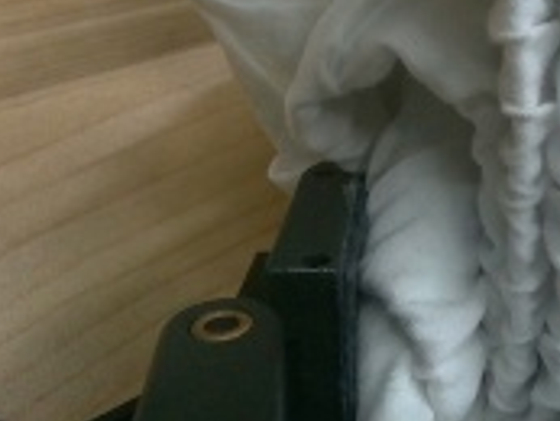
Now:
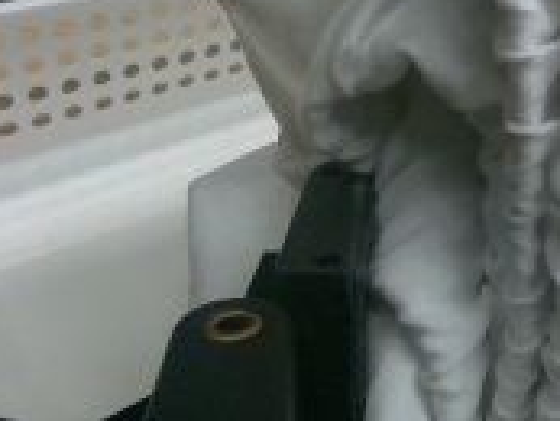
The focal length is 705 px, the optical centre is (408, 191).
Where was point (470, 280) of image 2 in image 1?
moved
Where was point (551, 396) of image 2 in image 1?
moved
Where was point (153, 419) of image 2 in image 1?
on the gripper
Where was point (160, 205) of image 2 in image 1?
out of view
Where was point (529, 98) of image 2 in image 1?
moved
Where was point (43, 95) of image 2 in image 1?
out of view
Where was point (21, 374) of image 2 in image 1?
out of view
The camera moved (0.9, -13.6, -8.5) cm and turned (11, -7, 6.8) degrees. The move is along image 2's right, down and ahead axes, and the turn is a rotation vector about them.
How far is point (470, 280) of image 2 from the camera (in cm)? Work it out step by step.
Match in image 1: it moved, so can't triangulate
Depth by eye ≈ 9.0 cm
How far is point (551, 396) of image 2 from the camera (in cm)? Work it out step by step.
Match in image 1: it moved, so can't triangulate
Depth by eye ≈ 8.4 cm
